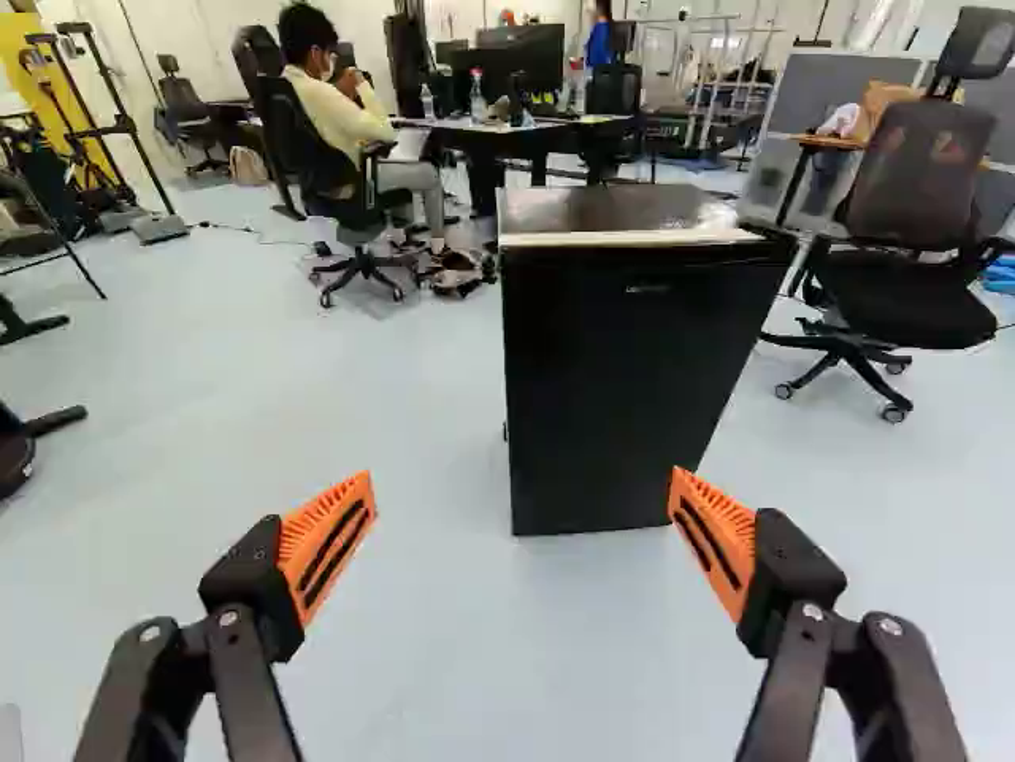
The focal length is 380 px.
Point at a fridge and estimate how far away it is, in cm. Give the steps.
Location: (635, 383)
Edges: (504, 361), (748, 355)
Size in pixels = sqrt((748 - 504)^2 + (361 - 355)^2) = 244 px
Actual size: about 45.4 cm
Depth = focal length * actual size / size in pixels = 380 * 45.4 / 244 = 70.7 cm
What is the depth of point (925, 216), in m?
1.265
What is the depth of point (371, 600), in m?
0.928
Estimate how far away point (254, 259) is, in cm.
281.7
